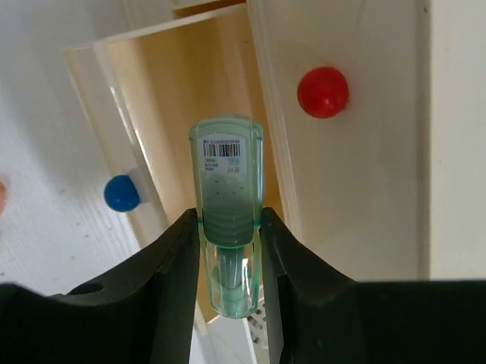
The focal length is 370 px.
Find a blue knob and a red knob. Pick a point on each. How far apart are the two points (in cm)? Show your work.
Blue knob: pixel (122, 197), depth ≈ 18.5 cm
Red knob: pixel (322, 89), depth ≈ 13.5 cm
Difference across the image ≈ 9.9 cm
Depth difference = 18.5 - 13.5 = 5.0 cm
Distance = √(difference across the image² + depth difference²) = √(9.9² + 5.0²) = 11.1 cm
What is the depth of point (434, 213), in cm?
13.0
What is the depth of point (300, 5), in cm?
13.7
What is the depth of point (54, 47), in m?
0.258
